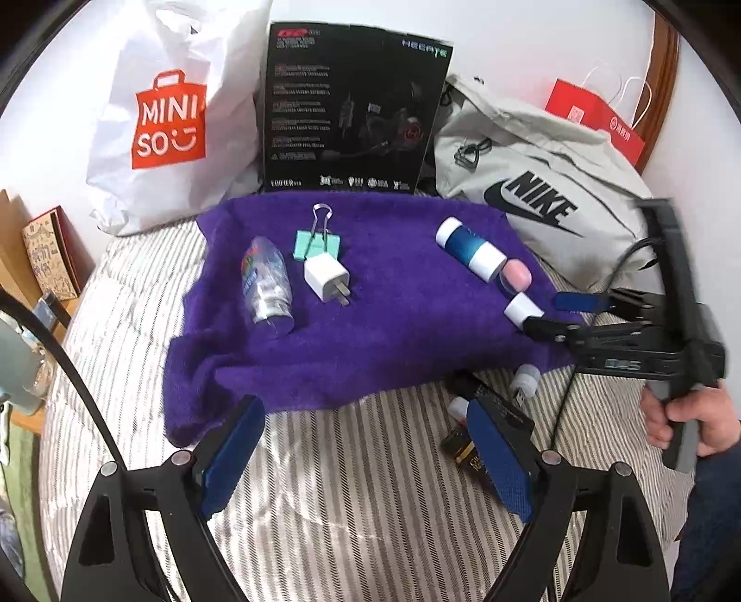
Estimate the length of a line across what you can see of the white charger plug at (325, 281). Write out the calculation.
Real size ≈ 3.1 cm
Opposite edges: (315, 292), (343, 266)
Apparent size = sqrt((343 - 315)^2 + (292 - 266)^2) = 38 px
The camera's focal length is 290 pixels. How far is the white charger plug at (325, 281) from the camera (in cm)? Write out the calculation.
Distance from the camera = focal length * real size / apparent size = 290 * 3.1 / 38 = 23.7 cm
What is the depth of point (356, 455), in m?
0.171
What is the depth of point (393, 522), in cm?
14.6
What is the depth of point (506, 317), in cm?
25.7
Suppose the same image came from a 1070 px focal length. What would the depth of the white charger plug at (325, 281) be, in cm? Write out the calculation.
Distance from the camera = focal length * real size / apparent size = 1070 * 3.1 / 38 = 87.3 cm
